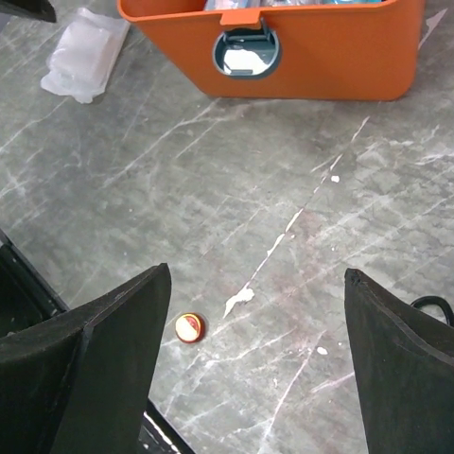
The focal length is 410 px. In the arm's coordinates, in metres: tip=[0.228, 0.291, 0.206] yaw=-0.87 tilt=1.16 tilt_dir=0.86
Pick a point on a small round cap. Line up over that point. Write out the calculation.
Small round cap: at (190, 328)
Going straight down, the gripper lands at: (349, 307)
Gap right in the image ≈ -0.139 m
Gap up in the image ≈ -0.016 m
Image right, in the arm's axes = (cos(yaw), sin(yaw)) = (cos(-0.87), sin(-0.87)) = (0.645, -0.764)
Image up, in the arm's axes = (-sin(yaw), cos(yaw)) = (0.764, 0.645)
Move = gap right × image right + gap up × image up = -0.139 × (0.645, -0.764) + (-0.016) × (0.764, 0.645) = (-0.102, 0.096) m
Goal = tip + move = (0.228, 0.291) + (-0.102, 0.096) = (0.126, 0.387) m
Distance to move = √((-0.102)² + 0.096²) = 0.140 m
Already lined up (within 0.02 m)? 0.140 ≥ 0.02, so no
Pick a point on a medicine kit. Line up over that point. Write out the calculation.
Medicine kit: at (317, 65)
Going straight down, the gripper lands at: (349, 307)
Gap right in the image ≈ -0.004 m
Gap up in the image ≈ 0.176 m
Image right, in the arm's axes = (cos(yaw), sin(yaw)) = (cos(-0.87), sin(-0.87)) = (0.645, -0.764)
Image up, in the arm's axes = (-sin(yaw), cos(yaw)) = (0.764, 0.645)
Move = gap right × image right + gap up × image up = -0.004 × (0.645, -0.764) + 0.176 × (0.764, 0.645) = (0.132, 0.117) m
Goal = tip + move = (0.228, 0.291) + (0.132, 0.117) = (0.360, 0.408) m
Distance to move = √(0.132² + 0.117²) = 0.176 m
Already lined up (within 0.02 m)? 0.176 ≥ 0.02, so no
